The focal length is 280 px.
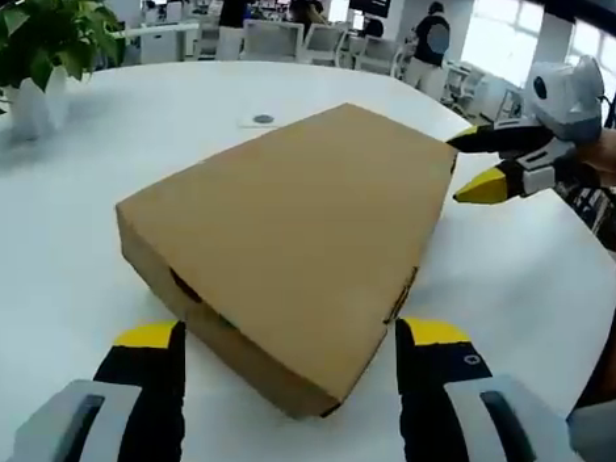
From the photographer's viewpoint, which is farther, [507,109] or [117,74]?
[507,109]

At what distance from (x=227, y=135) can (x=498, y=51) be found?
18.681ft

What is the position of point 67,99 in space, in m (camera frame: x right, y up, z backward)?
(-0.497, 0.257, -0.361)

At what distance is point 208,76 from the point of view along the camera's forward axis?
64.0 cm

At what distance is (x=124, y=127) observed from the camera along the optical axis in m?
0.38

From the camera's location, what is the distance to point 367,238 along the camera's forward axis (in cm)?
14.5

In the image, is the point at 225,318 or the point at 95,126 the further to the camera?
the point at 95,126

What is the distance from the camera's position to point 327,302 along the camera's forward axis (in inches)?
4.47

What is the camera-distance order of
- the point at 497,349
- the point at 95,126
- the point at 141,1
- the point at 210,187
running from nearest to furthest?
the point at 210,187 → the point at 497,349 → the point at 95,126 → the point at 141,1

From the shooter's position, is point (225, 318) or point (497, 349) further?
point (497, 349)

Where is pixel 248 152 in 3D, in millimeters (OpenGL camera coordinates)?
(-41, 54, -186)

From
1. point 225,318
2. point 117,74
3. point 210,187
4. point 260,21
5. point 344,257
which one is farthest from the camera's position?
point 260,21

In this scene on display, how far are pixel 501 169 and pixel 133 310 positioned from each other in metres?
0.30

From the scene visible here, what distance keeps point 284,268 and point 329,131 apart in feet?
0.52

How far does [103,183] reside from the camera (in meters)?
0.27

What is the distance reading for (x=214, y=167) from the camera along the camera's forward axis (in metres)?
0.17

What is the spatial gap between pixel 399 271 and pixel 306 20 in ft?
9.33

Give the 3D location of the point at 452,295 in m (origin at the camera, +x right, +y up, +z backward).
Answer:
(0.142, -0.067, -0.242)

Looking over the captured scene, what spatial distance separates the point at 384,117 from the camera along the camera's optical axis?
29.7cm

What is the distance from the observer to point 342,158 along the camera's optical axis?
0.670 feet

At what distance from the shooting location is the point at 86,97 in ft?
1.57

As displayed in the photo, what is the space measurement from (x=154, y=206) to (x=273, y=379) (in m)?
0.11

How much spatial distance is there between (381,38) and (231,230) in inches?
132.85
